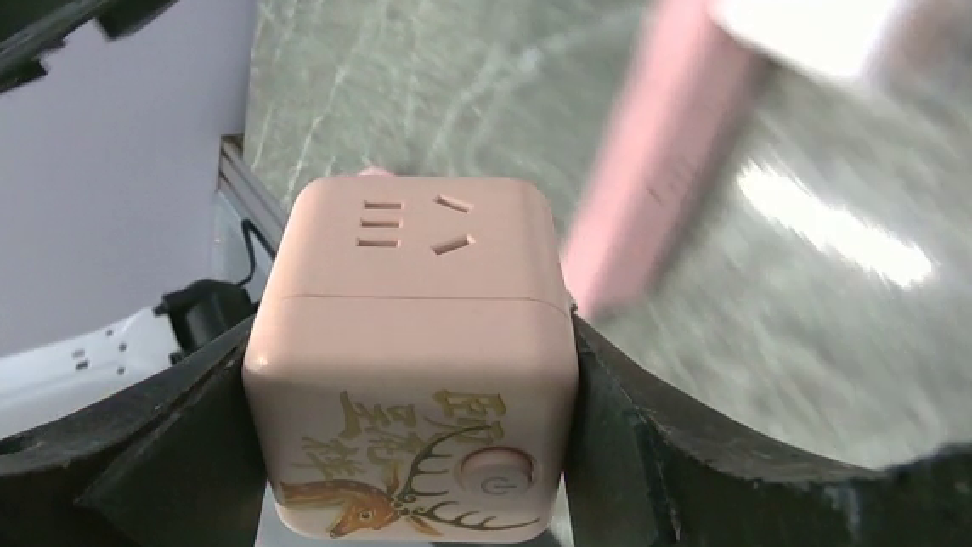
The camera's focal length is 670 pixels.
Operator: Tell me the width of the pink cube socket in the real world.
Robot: 55 mm
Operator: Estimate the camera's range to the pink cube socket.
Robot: 108 mm
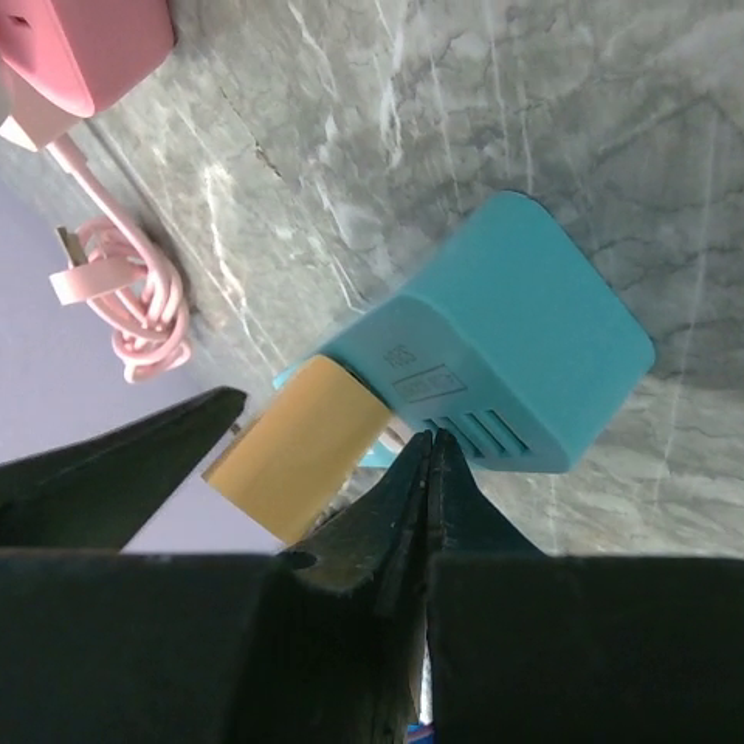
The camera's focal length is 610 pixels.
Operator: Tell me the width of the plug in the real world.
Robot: 27 mm
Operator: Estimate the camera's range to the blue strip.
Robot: 107 mm
